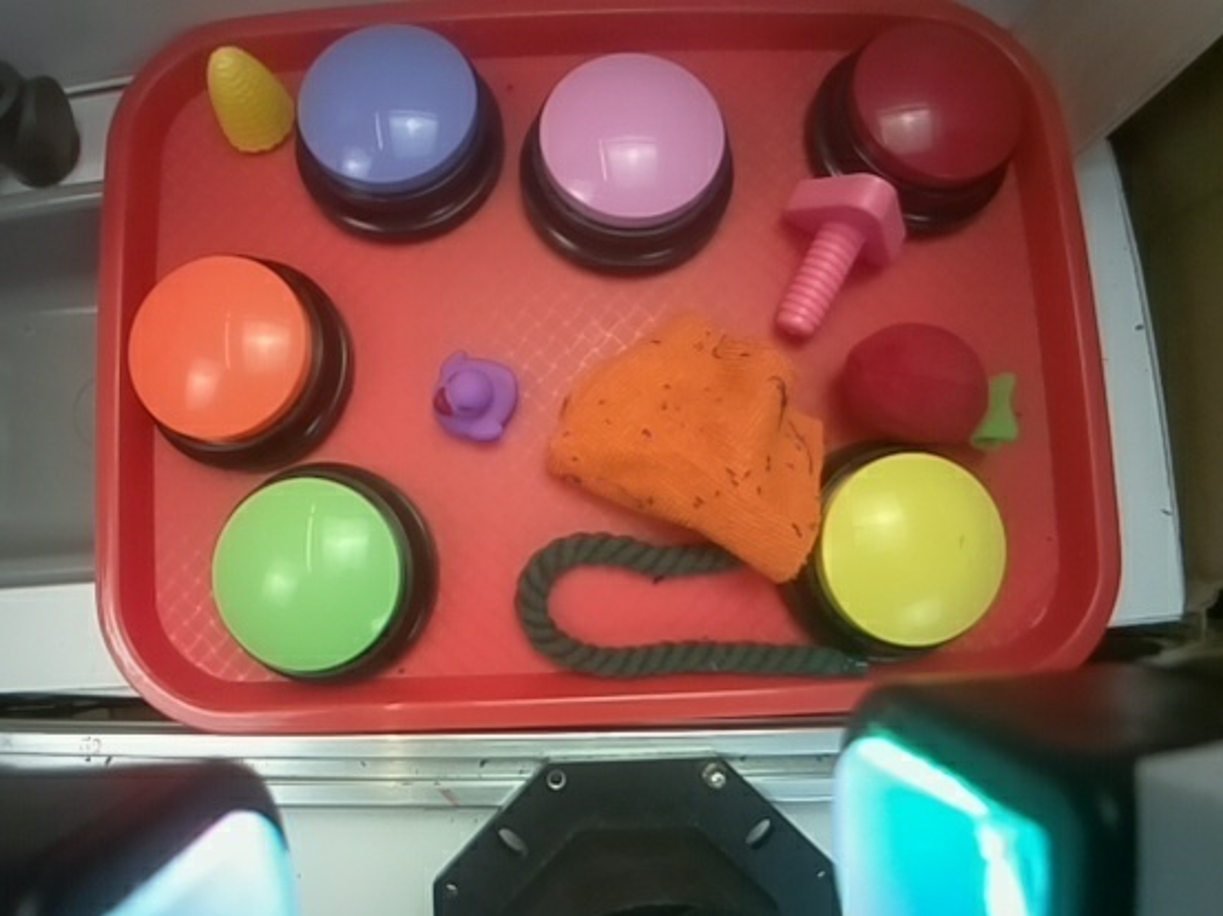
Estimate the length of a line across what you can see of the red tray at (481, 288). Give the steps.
Physical size ≈ 40.4 cm
Edges: (100, 374), (1097, 351)
Size in the image = √((1097 - 100)² + (374 - 351)²) = 997 px
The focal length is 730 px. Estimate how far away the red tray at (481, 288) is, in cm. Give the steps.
Depth = focal length · physical size / size in the image = 730 · 40.4 / 997 = 29.6 cm
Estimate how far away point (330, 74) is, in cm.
26.6
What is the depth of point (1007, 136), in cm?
27.0
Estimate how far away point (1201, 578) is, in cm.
29.4
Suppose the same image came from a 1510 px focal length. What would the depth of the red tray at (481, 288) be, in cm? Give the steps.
Depth = focal length · physical size / size in the image = 1510 · 40.4 / 997 = 61.2 cm
